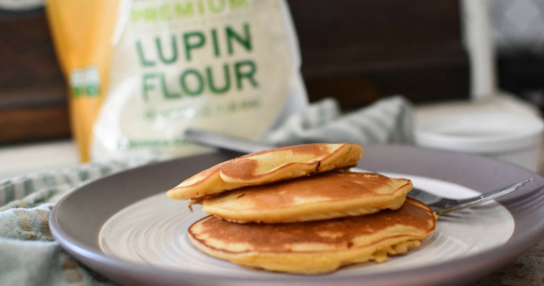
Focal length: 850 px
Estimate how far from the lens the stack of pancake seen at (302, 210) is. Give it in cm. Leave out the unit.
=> 36.6
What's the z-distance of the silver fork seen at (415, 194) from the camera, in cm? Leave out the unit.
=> 46.1
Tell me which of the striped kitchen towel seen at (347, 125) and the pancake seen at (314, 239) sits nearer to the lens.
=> pancake
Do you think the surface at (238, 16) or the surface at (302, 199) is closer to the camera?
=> surface at (302, 199)
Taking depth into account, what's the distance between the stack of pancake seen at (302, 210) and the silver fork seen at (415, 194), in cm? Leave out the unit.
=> 11.5
